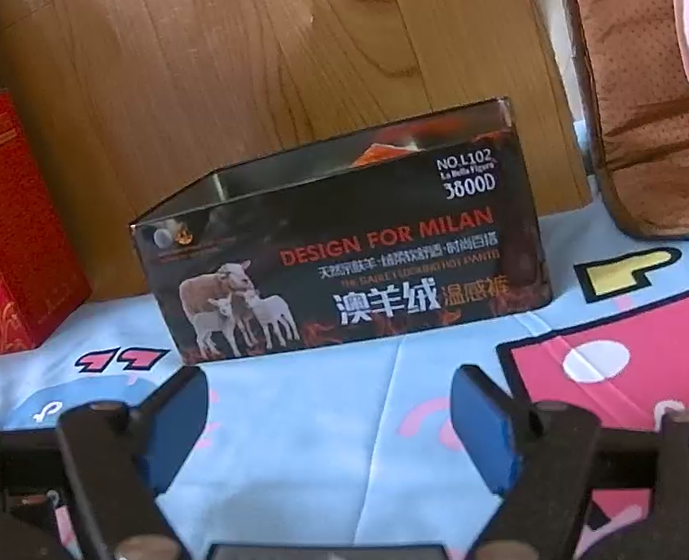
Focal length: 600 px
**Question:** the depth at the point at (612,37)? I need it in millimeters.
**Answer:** 348

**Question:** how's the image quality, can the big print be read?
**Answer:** A bit soft, but large text is readable.

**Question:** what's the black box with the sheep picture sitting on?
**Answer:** It's sitting on the light blue printed fabric.

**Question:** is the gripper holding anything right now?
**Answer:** No, there's nothing between its jaws.

